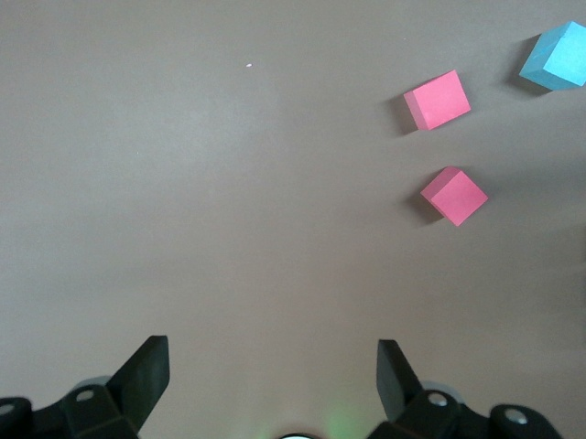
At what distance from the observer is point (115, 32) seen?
0.543 meters

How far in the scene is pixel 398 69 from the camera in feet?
1.736

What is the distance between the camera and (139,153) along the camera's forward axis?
23.16 inches

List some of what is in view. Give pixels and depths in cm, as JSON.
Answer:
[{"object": "red blocks", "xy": [438, 99], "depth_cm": 48.0}, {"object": "light blue block", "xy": [556, 57], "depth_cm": 45.9}]

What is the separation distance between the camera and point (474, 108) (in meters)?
0.535

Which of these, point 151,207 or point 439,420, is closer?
point 439,420

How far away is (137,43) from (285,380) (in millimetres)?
639

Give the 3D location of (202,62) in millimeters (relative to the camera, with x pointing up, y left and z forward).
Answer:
(249, 144, 545)

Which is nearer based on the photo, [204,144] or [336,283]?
[204,144]

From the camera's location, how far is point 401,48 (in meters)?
0.522

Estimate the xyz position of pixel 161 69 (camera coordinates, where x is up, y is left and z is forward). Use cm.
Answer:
(24.2, 21.0, 55.2)

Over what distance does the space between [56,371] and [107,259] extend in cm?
28.5

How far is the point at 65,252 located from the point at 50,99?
0.877ft

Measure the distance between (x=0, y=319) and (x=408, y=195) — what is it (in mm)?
806

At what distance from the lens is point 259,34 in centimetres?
53.0

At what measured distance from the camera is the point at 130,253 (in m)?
0.636

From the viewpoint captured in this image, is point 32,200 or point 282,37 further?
point 32,200

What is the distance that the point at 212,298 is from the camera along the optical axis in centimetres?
64.7
